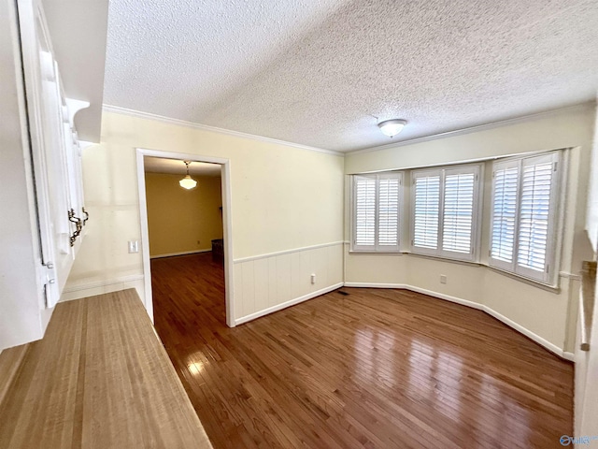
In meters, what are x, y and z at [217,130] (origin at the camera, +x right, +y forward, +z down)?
(-0.92, 2.69, -1.06)

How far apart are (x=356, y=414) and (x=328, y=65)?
2425mm

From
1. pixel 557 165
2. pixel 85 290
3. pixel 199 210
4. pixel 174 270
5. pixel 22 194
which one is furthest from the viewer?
pixel 199 210

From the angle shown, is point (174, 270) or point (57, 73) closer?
point (57, 73)

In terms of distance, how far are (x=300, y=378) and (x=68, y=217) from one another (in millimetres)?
2027

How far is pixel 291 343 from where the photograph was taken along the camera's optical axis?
8.54ft

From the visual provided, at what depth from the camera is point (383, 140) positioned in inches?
135

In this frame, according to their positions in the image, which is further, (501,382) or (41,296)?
(501,382)

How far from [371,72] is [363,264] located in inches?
127

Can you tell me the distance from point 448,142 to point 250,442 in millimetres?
3738

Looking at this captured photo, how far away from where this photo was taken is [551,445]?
4.92 feet

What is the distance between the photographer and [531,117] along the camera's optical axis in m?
2.49

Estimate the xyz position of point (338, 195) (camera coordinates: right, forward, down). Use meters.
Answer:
(0.70, 4.21, -0.52)

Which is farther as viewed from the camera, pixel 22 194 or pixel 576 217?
pixel 576 217

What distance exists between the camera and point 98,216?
2041 millimetres

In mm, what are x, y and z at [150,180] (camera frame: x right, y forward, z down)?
(-4137, 6652, -1240)

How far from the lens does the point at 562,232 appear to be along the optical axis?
2330 millimetres

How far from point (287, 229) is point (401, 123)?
6.37 ft

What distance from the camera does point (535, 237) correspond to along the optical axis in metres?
2.55

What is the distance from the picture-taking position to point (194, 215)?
7508mm

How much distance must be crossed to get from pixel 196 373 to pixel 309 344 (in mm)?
1127

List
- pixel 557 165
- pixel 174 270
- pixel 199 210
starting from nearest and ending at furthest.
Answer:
pixel 557 165 → pixel 174 270 → pixel 199 210

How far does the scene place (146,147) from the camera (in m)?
2.27
